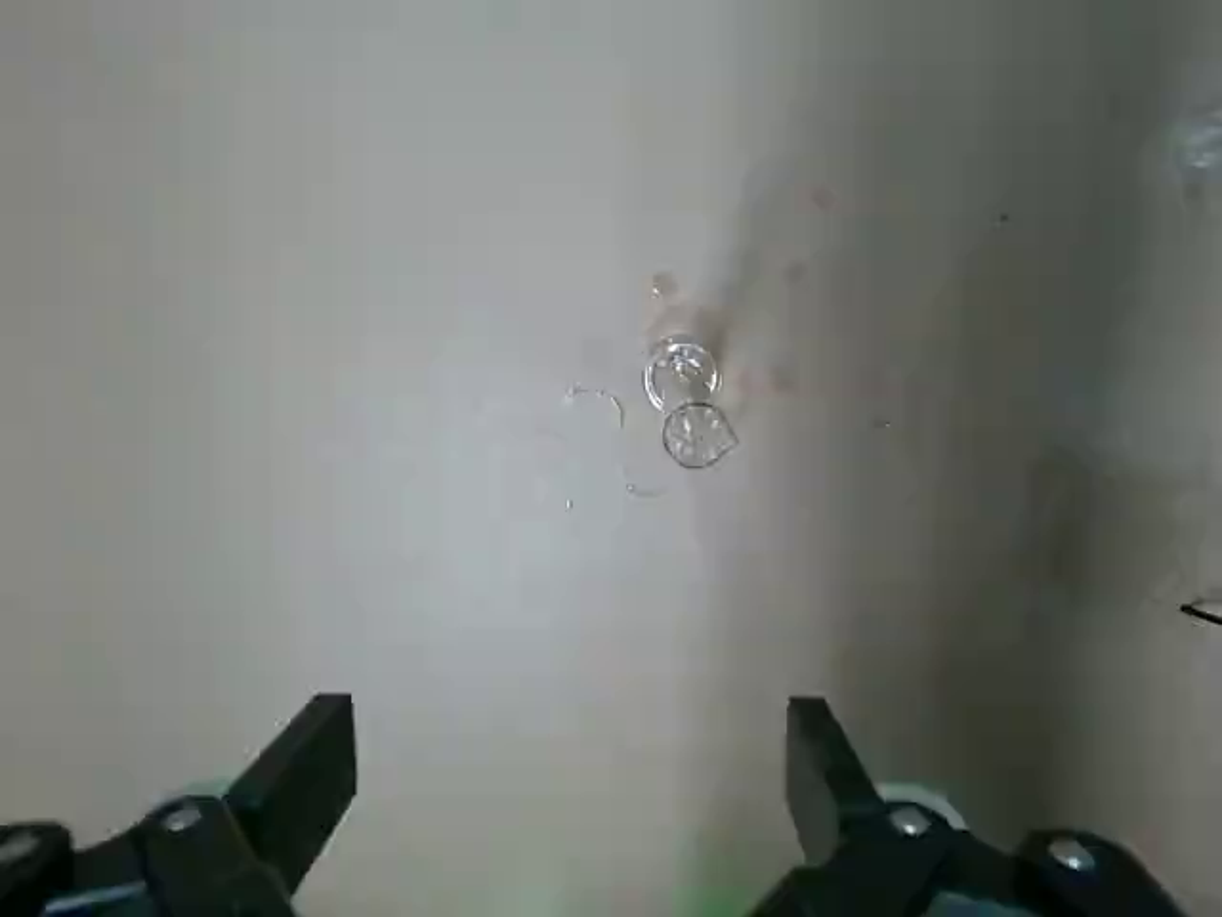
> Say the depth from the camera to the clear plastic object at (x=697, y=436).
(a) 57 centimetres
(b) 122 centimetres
(a)
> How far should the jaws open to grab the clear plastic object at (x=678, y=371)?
5 centimetres
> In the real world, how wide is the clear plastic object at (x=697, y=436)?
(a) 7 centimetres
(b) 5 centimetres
(b)
